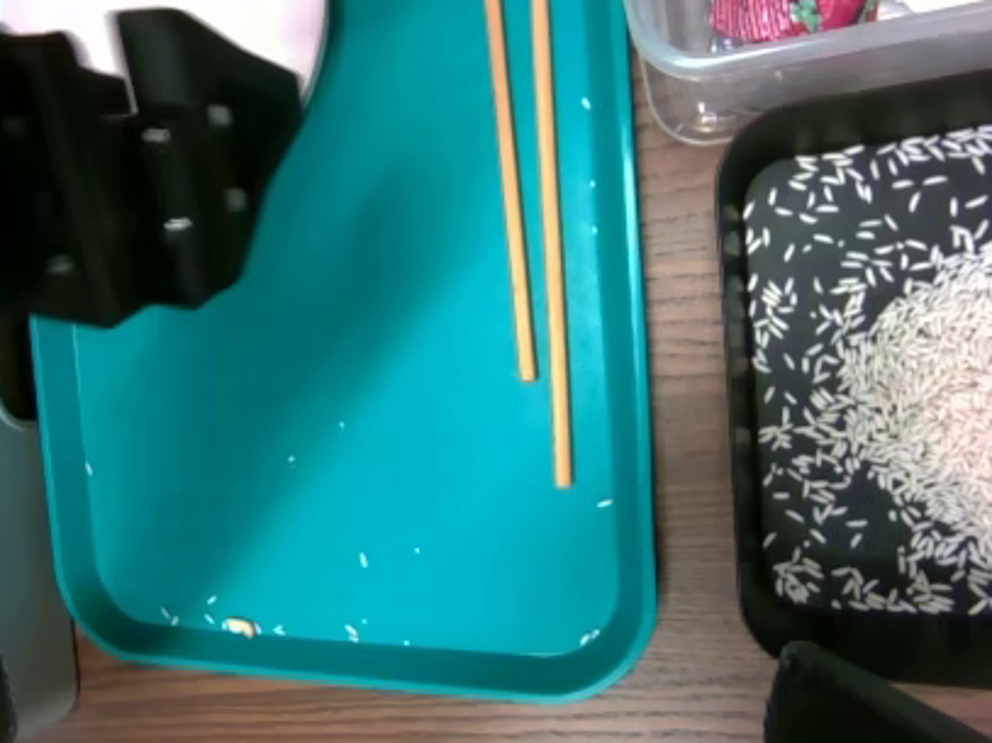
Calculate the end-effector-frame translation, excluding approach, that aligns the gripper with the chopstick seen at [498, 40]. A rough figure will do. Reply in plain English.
Move 2 inches right and 3 inches up.
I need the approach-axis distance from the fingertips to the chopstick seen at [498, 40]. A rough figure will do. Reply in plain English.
Around 11 inches forward.
